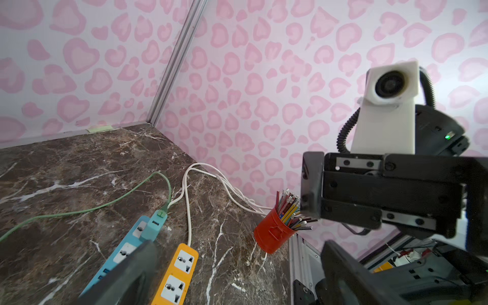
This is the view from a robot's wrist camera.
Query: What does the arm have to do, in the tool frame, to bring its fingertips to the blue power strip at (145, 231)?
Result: In gripper coordinates, the offset from the fingertips to the blue power strip at (145, 231) is 0.169 m to the left, 0.171 m down and 0.152 m forward.
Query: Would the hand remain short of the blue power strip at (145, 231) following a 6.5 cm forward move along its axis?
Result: Yes
